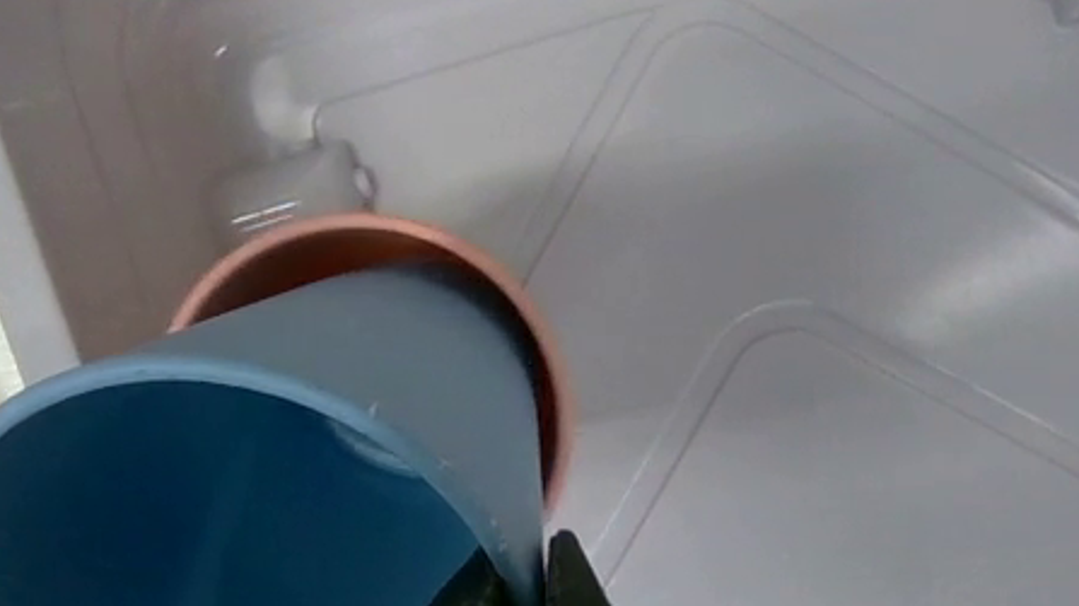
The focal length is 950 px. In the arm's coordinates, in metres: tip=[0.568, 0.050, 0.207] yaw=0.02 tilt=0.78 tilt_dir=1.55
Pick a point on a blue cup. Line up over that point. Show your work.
Blue cup: at (213, 510)
Spot straight below the gripper: (535, 432)
Gap right in the picture ≈ -0.061 m
Gap up in the picture ≈ 0.000 m
Picture right, in the arm's axes = (cos(yaw), sin(yaw)) = (cos(0.02), sin(0.02)) = (1.000, 0.020)
Picture up, in the arm's axes = (-sin(yaw), cos(yaw)) = (-0.020, 1.000)
Move = gap right × picture right + gap up × picture up = -0.061 × (1.000, 0.020) + 0.000 × (-0.020, 1.000) = (-0.061, -0.001) m
Target = tip + move = (0.568, 0.050) + (-0.061, -0.001) = (0.507, 0.049) m
Length of the move = √((-0.061)² + (-0.001)²) = 0.061 m
Lined up to begin with (within 0.02 m)? 0.061 ≥ 0.02, so no
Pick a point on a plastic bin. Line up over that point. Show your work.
Plastic bin: at (894, 172)
Spot straight below the gripper: (535, 432)
Gap right in the picture ≈ 0.123 m
Gap up in the picture ≈ 0.090 m
Picture right, in the arm's axes = (cos(yaw), sin(yaw)) = (cos(0.02), sin(0.02)) = (1.000, 0.020)
Picture up, in the arm's axes = (-sin(yaw), cos(yaw)) = (-0.020, 1.000)
Move = gap right × picture right + gap up × picture up = 0.123 × (1.000, 0.020) + 0.090 × (-0.020, 1.000) = (0.121, 0.092) m
Target = tip + move = (0.568, 0.050) + (0.121, 0.092) = (0.689, 0.142) m
Length of the move = √(0.121² + 0.092²) = 0.152 m
Lined up to begin with (within 0.02 m)? 0.152 ≥ 0.02, so no
